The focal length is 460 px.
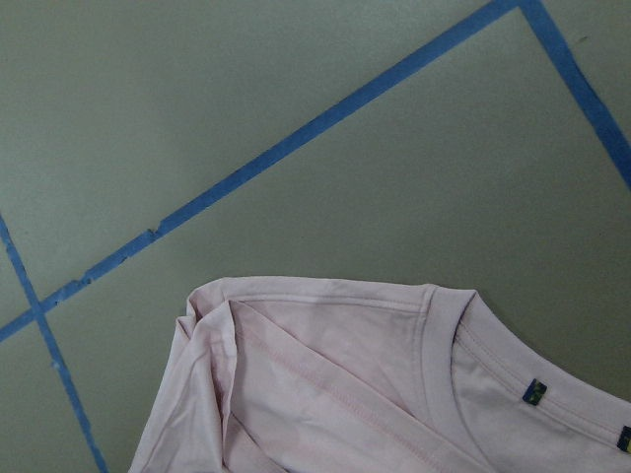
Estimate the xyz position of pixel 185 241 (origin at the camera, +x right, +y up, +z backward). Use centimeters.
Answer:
(-8.8, -0.5, -30.7)

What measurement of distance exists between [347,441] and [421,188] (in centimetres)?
15.5

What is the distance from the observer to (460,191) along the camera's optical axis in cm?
24.9

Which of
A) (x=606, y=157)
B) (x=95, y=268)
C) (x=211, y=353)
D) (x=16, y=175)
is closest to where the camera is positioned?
(x=606, y=157)

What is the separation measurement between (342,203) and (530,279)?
0.11 metres

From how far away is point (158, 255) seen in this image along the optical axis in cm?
31.5

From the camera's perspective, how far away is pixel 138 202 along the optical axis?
31.9 cm

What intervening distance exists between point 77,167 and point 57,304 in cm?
10.7

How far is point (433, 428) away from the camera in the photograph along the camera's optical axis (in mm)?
259

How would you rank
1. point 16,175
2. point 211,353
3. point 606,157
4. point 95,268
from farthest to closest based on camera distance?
point 16,175 > point 95,268 > point 211,353 > point 606,157

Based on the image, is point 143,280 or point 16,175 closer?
point 143,280

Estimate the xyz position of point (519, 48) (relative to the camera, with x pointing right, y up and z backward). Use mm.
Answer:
(105, 97, -236)

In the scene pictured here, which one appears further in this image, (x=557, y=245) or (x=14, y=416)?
(x=14, y=416)

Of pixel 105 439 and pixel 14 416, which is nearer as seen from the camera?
pixel 105 439

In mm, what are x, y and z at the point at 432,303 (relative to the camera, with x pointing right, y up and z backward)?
(65, -38, -255)

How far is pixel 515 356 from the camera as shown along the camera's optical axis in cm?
24.2

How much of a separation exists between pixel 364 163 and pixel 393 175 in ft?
0.06

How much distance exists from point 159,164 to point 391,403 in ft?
0.71

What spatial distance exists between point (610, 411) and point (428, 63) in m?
0.20

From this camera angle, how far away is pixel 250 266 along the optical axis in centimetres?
29.2

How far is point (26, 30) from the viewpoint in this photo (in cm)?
34.9

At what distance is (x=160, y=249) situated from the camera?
0.32 m

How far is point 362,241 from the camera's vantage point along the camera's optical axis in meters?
0.27
